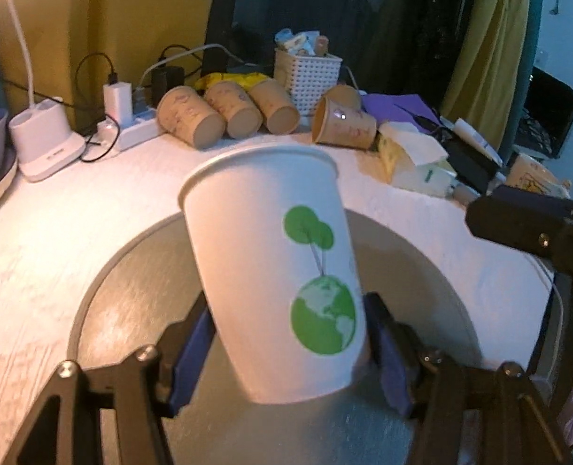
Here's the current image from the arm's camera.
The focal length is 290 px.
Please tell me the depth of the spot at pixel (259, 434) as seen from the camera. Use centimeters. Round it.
13
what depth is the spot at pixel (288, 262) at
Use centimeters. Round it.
9
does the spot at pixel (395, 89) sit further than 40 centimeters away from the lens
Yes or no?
yes
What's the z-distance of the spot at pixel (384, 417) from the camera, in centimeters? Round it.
15
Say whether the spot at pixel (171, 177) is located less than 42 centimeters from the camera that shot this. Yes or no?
yes
